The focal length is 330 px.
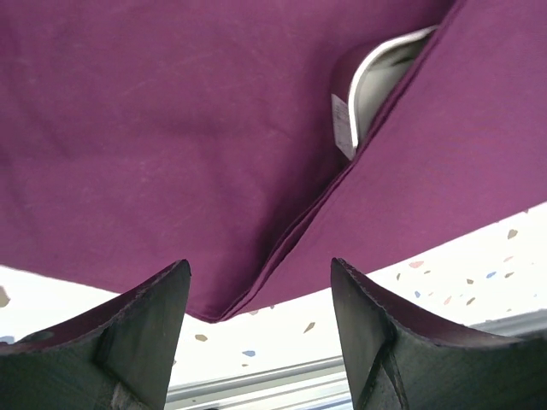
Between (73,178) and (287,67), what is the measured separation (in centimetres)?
14.8

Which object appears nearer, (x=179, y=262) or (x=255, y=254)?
(x=179, y=262)

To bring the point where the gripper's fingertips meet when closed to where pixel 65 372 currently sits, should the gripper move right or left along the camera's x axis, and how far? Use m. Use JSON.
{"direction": "left", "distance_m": 0.030}

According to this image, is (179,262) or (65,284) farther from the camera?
(65,284)

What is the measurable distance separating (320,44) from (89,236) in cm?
19.5

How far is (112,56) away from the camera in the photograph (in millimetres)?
178

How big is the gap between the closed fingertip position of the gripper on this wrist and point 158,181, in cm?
10.8

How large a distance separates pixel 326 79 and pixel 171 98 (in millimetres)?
99

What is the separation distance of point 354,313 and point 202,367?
0.266 meters

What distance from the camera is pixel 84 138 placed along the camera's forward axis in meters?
0.193

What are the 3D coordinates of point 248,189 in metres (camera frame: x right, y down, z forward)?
(-0.022, -0.013, 0.239)

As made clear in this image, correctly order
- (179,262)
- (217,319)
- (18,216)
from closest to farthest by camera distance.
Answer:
(179,262) < (18,216) < (217,319)

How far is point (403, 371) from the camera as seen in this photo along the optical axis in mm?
68

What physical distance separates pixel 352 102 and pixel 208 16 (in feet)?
0.304

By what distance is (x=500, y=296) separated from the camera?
42.0 centimetres

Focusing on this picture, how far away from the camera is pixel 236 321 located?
30.4 centimetres

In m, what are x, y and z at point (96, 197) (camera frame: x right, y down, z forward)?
(-0.117, -0.006, 0.211)

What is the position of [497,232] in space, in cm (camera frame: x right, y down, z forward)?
(23.4, 2.7, 35.3)

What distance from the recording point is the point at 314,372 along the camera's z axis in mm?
381

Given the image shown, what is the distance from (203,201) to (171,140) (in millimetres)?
48

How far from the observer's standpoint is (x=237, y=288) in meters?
0.281

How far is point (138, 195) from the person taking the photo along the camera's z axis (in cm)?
21.8

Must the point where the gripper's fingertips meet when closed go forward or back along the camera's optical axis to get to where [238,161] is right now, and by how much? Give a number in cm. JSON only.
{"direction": "forward", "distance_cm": 7.8}

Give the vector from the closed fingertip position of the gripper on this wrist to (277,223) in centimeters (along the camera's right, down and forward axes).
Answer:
(0.7, -1.2, 11.2)

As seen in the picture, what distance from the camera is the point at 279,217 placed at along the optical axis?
0.258 m

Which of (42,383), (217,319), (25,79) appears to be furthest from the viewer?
(217,319)
